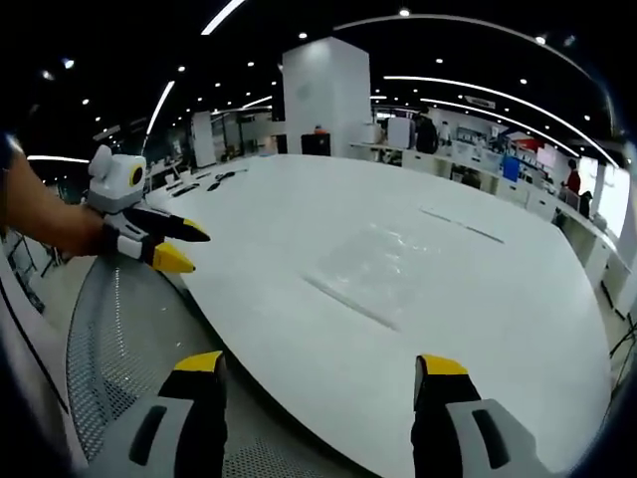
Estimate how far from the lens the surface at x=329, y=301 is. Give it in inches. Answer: Its depth is about 11.5 inches.
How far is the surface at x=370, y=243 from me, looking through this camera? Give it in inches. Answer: Somewhere near 16.4 inches.
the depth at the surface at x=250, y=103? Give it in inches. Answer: It's 185.4 inches away.
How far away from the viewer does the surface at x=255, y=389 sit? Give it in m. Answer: The depth is 0.185 meters.
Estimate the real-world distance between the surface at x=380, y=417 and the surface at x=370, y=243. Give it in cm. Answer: The distance is about 32.3 centimeters.
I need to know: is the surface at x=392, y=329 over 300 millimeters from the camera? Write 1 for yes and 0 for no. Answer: 0
